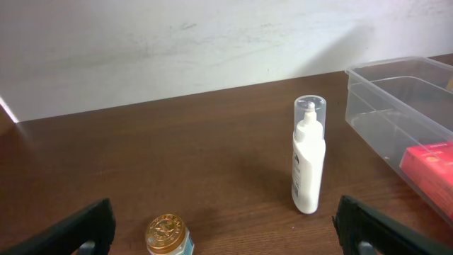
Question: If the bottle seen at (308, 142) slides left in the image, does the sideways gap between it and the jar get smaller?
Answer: yes

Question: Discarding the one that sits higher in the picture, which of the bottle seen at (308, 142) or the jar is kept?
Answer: the jar

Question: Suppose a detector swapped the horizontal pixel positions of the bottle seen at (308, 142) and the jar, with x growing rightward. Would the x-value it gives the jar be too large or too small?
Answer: too large

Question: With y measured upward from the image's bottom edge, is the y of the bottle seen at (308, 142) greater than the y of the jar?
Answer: yes

